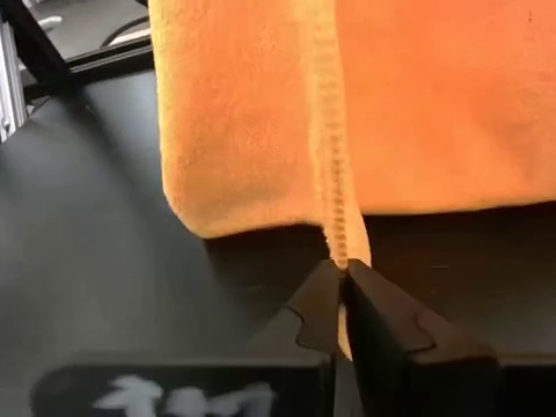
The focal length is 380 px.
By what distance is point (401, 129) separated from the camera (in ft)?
0.53

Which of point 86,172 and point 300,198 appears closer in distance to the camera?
point 300,198

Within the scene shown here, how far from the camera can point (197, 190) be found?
184 mm

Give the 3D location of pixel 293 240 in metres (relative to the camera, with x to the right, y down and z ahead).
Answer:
(0.008, 0.016, 0.193)

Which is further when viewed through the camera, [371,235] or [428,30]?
[371,235]

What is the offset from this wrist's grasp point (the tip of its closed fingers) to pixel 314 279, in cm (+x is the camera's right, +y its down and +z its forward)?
(-0.9, -0.2, -2.0)

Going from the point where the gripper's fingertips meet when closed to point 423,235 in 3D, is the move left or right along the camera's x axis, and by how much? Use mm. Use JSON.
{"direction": "right", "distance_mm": 50}

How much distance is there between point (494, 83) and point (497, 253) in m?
0.07

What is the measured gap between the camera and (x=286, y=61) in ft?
0.48

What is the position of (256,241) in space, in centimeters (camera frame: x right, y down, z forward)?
(-1.1, 1.8, 20.1)

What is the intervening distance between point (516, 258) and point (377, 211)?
0.06 meters

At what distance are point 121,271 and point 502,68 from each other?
0.21 metres

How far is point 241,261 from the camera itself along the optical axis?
194mm

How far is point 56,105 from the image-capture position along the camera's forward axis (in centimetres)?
46.4

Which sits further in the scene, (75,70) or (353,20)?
(75,70)

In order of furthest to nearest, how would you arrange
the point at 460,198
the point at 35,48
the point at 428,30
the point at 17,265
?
the point at 35,48 → the point at 17,265 → the point at 460,198 → the point at 428,30

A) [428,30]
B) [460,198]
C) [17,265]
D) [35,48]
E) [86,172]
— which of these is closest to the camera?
[428,30]

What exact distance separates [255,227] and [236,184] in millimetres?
31

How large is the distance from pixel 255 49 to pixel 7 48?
1.441ft

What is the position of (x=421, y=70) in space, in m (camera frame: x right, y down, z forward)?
(0.059, -0.057, 0.150)

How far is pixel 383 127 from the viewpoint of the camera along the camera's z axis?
0.16 m

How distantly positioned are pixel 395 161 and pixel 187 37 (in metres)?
0.10

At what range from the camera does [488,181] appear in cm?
16.2

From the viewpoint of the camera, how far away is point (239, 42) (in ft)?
0.49

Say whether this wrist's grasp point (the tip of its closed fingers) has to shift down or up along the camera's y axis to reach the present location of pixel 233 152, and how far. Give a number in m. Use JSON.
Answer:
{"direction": "up", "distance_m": 0.044}

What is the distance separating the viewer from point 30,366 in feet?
0.61

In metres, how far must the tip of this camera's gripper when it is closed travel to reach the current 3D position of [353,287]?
0.02
